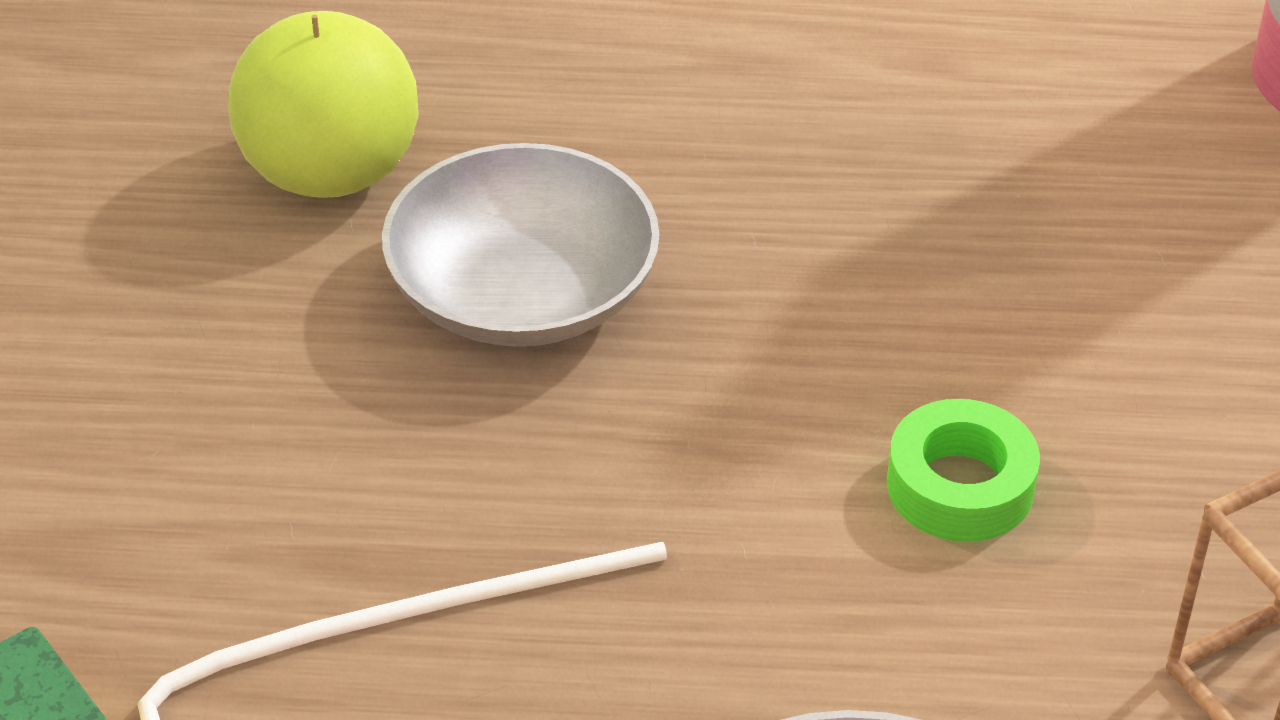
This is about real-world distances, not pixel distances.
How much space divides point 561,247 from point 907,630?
238 millimetres

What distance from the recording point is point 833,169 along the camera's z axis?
112.4 cm

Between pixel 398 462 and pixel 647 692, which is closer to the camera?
pixel 647 692

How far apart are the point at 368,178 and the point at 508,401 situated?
0.125m

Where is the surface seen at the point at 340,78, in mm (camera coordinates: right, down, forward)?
(-122, -115, 1059)

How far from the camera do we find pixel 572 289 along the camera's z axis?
1.065 meters

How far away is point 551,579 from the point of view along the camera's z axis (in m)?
0.956

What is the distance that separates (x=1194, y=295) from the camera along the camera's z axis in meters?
1.071

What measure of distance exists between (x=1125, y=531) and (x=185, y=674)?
353mm

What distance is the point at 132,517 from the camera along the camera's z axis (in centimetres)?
98.2

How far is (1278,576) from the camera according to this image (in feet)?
2.789

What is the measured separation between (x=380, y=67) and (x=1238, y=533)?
0.410 metres

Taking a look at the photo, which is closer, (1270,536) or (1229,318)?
(1270,536)

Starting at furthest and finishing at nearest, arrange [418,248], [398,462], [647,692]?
[418,248] > [398,462] > [647,692]

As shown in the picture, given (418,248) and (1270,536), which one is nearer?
(1270,536)

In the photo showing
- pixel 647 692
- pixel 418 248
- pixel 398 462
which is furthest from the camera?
pixel 418 248

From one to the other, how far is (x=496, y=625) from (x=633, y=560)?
57 millimetres

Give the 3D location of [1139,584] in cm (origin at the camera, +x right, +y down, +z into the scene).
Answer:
(18.5, 8.3, 96.2)

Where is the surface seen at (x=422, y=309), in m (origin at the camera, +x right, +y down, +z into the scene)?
(-0.086, -0.020, 1.024)

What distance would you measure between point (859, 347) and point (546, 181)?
0.152m

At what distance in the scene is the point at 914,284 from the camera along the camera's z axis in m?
1.074

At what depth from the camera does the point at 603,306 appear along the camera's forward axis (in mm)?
1020

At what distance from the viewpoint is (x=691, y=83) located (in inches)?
45.85
